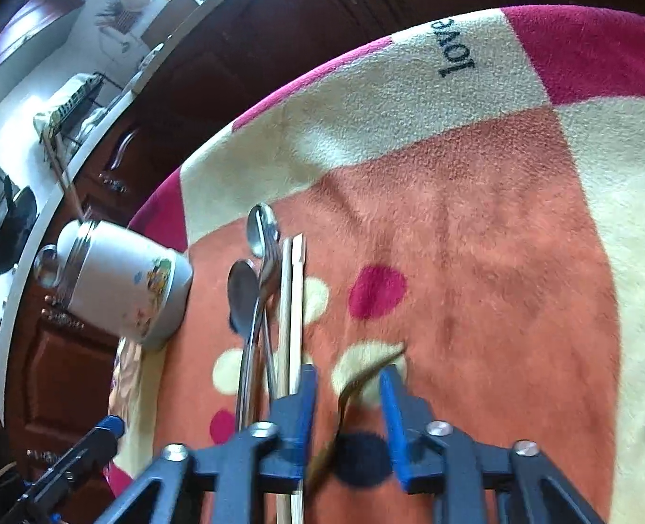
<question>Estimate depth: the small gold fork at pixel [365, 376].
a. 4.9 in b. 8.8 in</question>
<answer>a. 4.9 in</answer>
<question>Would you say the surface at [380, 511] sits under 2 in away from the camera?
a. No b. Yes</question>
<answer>a. No</answer>
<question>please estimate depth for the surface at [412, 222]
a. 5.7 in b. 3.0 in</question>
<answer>a. 5.7 in</answer>
